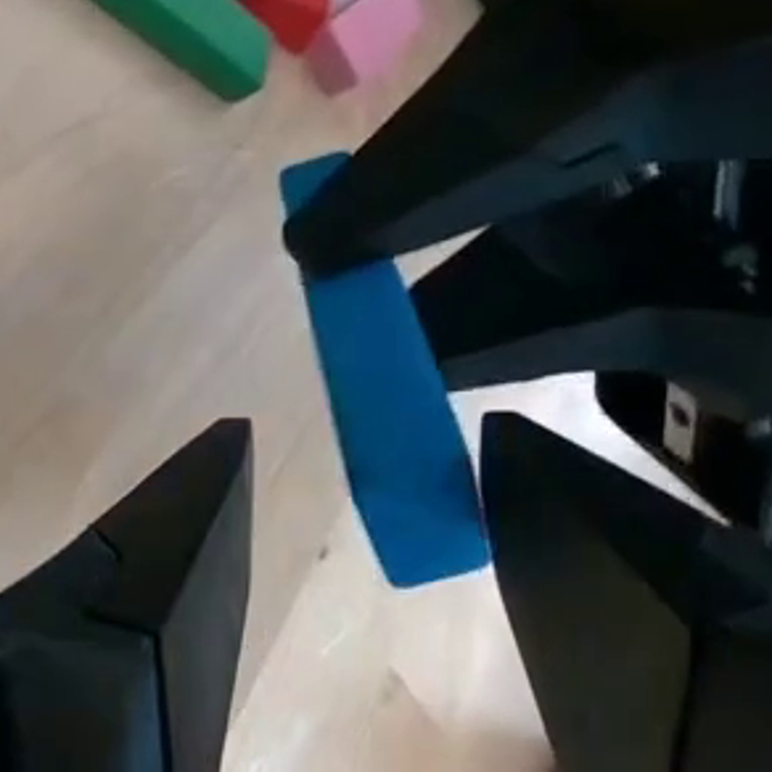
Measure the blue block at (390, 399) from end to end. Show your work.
Physical span ≈ 4.5 cm
Endpoints: (357, 270), (438, 580)
Span in the image = √((438 - 357)² + (580 - 270)²) = 320 px
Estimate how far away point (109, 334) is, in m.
0.219
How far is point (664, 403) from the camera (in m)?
0.200
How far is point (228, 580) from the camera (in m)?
0.093
